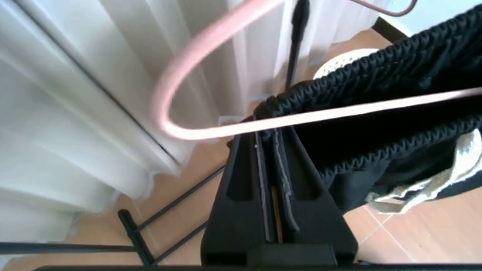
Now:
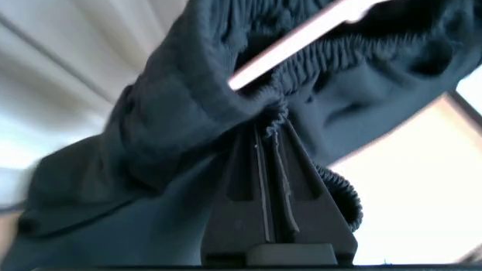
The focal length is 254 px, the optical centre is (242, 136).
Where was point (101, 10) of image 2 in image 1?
[155, 49]
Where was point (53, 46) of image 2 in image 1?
[109, 81]
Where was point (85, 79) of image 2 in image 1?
[133, 115]
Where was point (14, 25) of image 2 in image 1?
[80, 61]
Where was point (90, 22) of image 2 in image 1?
[143, 61]
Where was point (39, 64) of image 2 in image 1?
[95, 98]
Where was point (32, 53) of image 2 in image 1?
[90, 87]
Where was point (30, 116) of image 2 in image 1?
[79, 150]
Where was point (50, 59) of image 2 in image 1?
[105, 94]
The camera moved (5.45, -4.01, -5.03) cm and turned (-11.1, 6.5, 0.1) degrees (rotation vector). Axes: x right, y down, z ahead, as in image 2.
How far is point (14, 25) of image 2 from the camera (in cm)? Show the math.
Same point in image 1: (80, 61)
Lens distortion: small
Corrected for the turn = (80, 61) rotated by (11.1, -6.5, -0.1) degrees = (19, -6)
Disparity in y = -6 - 25 = -31 px
Pixels from centre = -6 - 136 = -142 px
Depth = (focal length * move down - pixels from centre * move ahead) / disparity = (254 * (-4.01) - (-142) * (-5.03)) / (-31) = (-1018.54 - 714.26) / (-31) = -1732.8 / (-31) = 55.9 cm
